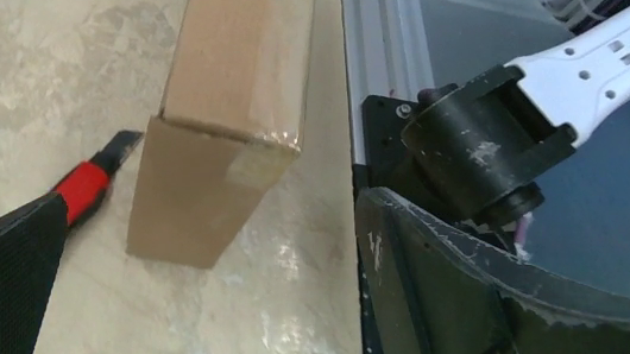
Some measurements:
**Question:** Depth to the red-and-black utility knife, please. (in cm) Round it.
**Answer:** I'd estimate 35 centimeters.

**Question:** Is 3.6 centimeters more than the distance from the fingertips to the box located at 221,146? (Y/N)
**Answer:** N

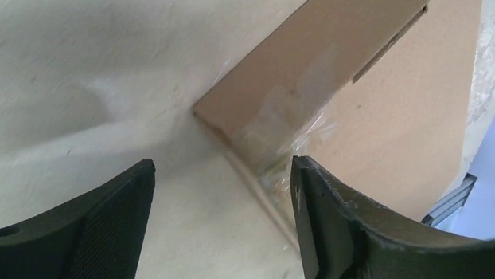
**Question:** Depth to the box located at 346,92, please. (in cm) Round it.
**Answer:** I'd estimate 16 centimeters.

